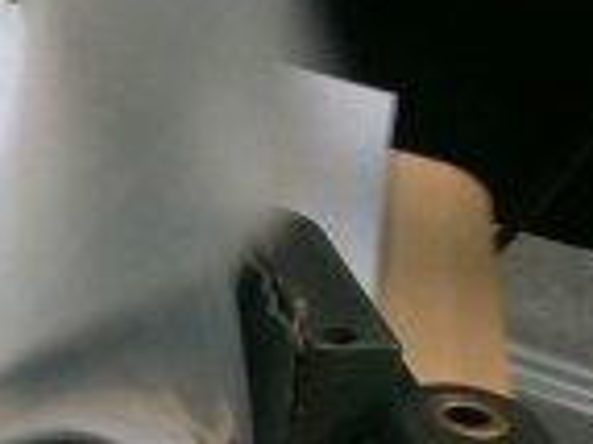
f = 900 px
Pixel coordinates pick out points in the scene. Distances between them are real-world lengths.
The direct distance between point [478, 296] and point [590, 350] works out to 1.129 metres.
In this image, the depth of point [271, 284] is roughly 0.089 metres.
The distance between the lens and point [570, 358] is 1.427 metres.
